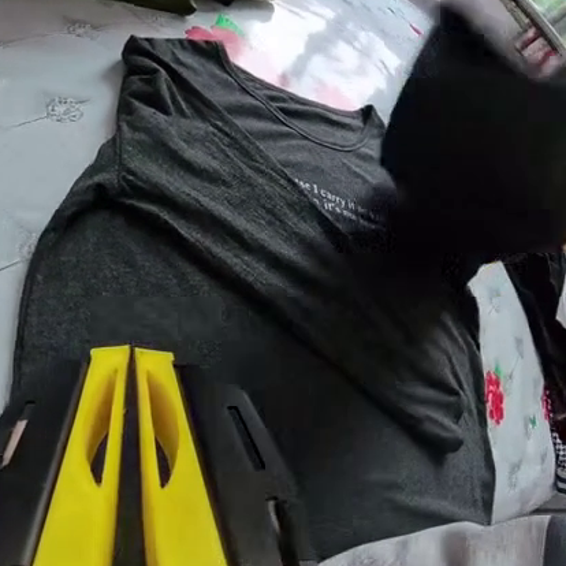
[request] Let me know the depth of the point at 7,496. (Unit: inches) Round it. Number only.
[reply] 2
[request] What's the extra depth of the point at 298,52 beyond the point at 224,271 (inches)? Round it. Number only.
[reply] 11
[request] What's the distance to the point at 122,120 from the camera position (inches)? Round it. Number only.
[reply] 13
